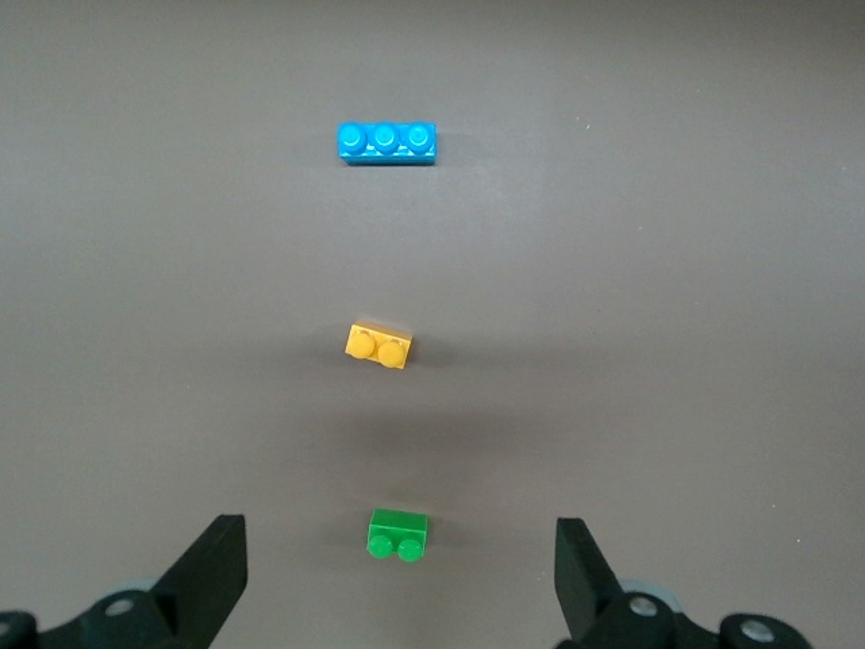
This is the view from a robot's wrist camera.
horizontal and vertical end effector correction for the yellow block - Left: 52 millimeters / up: 16 millimeters
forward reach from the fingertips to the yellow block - 372 millimeters
